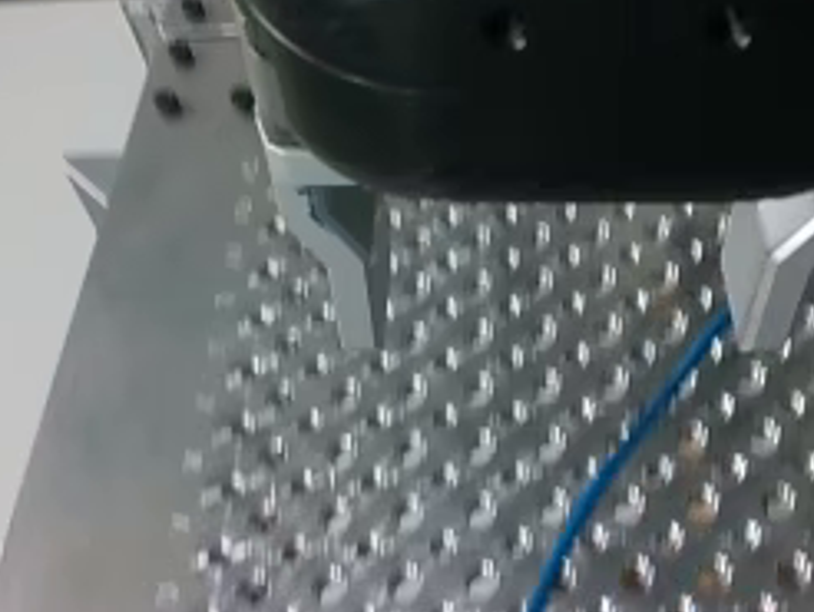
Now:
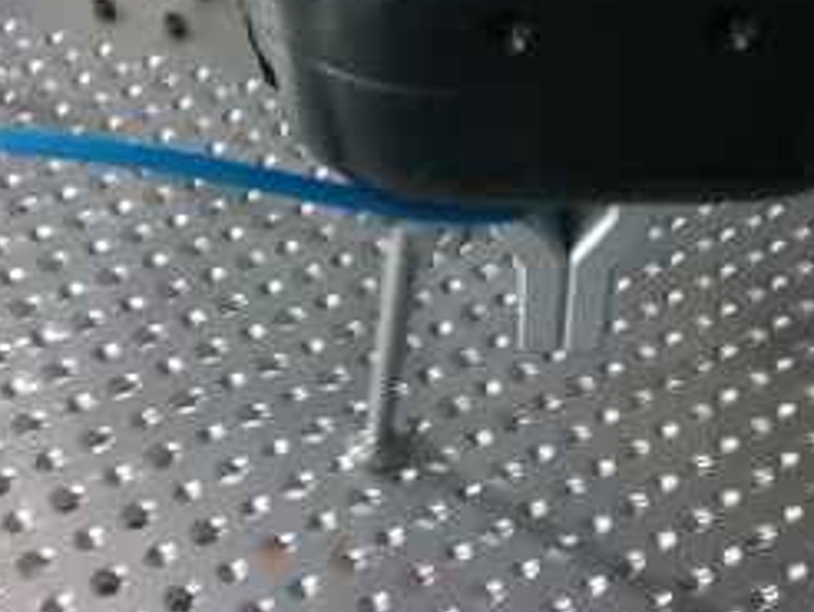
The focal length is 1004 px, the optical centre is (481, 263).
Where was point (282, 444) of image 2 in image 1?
out of view
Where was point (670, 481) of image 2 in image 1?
out of view
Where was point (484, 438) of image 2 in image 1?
out of view
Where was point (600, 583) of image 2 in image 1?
out of view
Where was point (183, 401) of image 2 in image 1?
out of view
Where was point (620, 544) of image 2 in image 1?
out of view
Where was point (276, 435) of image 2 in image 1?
out of view
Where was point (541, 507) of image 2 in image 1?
out of view
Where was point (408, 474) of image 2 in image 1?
out of view
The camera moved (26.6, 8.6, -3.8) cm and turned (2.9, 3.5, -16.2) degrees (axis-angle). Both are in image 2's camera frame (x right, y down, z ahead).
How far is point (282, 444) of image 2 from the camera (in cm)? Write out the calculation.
In image 1: out of view, so can't triangulate
Depth ≈ 30.2 cm
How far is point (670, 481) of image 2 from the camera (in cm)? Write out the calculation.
In image 1: out of view, so can't triangulate
Depth ≈ 31.9 cm
